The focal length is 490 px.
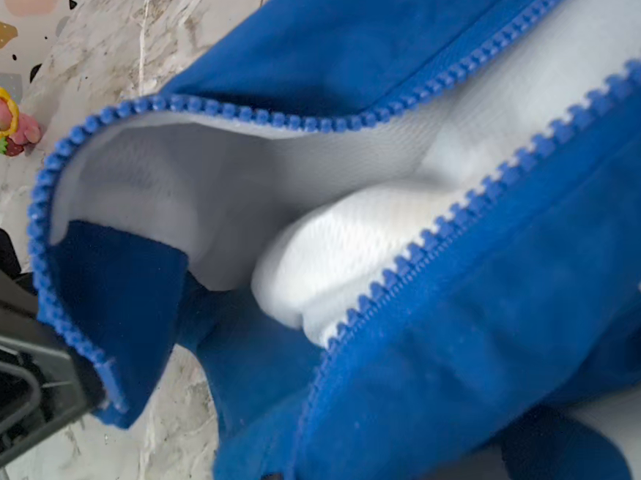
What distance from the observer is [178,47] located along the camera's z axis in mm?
410

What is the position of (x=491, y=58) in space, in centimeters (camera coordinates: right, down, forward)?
(3.4, -3.4, 9.7)

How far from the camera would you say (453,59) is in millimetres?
98

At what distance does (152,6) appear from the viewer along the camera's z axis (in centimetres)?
46.1

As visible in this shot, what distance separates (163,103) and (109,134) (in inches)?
0.57

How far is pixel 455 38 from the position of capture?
0.327ft

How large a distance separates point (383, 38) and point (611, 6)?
1.68 inches

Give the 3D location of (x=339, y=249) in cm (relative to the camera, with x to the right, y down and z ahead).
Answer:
(0.4, 0.2, 10.9)

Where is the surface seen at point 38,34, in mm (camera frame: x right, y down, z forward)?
(-365, -250, 619)

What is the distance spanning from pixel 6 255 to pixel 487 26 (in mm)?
183

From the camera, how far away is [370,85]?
0.334 feet

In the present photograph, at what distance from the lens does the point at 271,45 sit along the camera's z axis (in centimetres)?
10.4

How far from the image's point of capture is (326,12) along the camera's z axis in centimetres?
10.4

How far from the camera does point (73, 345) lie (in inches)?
4.03

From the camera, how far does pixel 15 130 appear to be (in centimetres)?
48.3
